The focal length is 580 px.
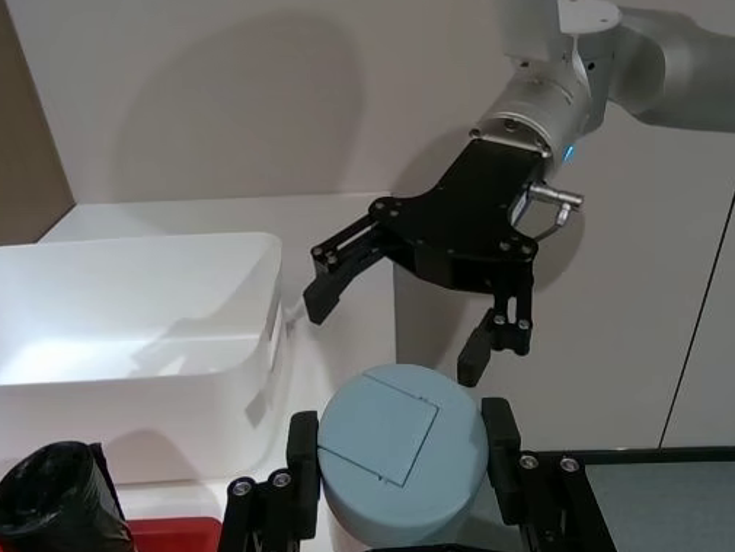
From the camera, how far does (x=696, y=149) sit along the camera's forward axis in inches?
31.92

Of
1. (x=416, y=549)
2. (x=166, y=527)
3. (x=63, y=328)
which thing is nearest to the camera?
(x=416, y=549)

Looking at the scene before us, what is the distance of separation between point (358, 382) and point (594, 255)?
81.9 cm

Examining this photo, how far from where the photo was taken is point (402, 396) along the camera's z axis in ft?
0.585

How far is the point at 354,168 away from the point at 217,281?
1.100 ft

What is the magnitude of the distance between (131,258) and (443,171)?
1.497 feet

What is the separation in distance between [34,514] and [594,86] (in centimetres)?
38.8

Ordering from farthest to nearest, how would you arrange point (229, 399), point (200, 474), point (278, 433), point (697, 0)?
point (697, 0) → point (278, 433) → point (200, 474) → point (229, 399)

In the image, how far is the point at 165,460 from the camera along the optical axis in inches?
16.99

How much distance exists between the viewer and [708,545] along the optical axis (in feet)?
3.486

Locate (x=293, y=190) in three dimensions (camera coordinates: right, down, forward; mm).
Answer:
(-109, -128, 846)

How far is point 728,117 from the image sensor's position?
0.384 metres

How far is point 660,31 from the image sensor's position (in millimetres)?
362

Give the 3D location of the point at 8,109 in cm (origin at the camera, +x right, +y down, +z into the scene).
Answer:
(-45.6, -21.1, 71.8)

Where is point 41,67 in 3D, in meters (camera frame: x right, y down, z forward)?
(-0.436, -0.278, 0.753)

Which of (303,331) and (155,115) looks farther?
(155,115)

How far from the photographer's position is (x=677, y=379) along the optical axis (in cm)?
105.8

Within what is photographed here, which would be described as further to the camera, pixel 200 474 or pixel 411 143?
pixel 411 143

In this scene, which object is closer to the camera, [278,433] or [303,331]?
[278,433]

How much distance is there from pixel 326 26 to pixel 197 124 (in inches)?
8.92

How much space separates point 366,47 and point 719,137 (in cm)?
52.3

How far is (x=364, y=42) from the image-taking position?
72.9cm

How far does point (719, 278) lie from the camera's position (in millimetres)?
940
